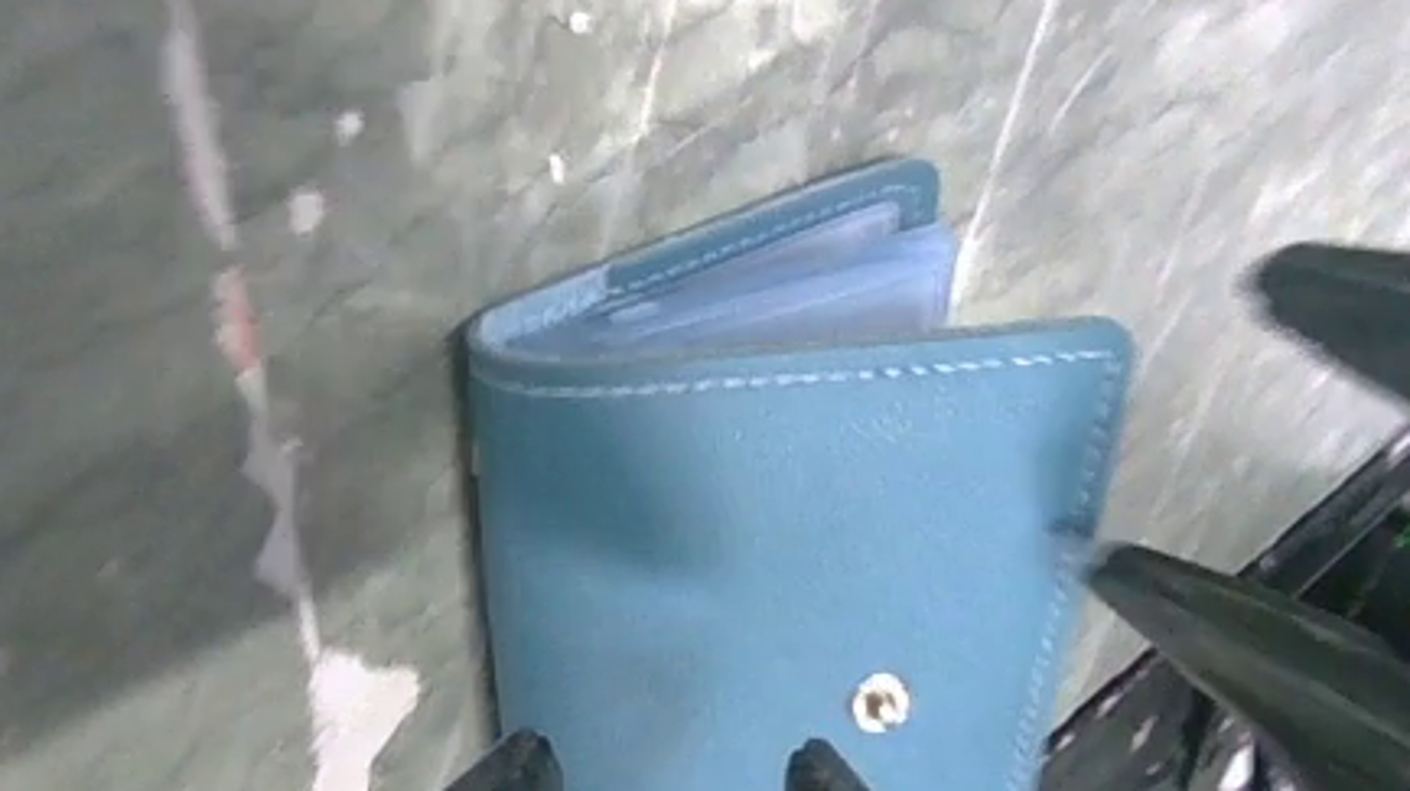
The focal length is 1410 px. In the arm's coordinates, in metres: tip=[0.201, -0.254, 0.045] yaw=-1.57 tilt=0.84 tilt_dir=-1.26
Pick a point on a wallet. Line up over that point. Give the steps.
Wallet: at (792, 470)
Where the gripper would land: (437, 587)
Offset right in the picture ~ 0.029 m
Offset up in the picture ~ 0.017 m
Picture right, in the arm's axes = (cos(yaw), sin(yaw)) = (cos(-1.57), sin(-1.57)) = (0.001, -1.000)
Picture up, in the arm's axes = (-sin(yaw), cos(yaw)) = (1.000, 0.001)
Move = offset right * picture right + offset up * picture up = 0.029 * (0.001, -1.000) + 0.017 * (1.000, 0.001) = (0.017, -0.029) m
Target = tip + move = (0.201, -0.254) + (0.017, -0.029) = (0.218, -0.283) m
Length of the move = sqrt(0.017**2 + (-0.029)**2) = 0.034 m
Lined up to begin with (within 0.02 m)? 0.034 >= 0.02, so no
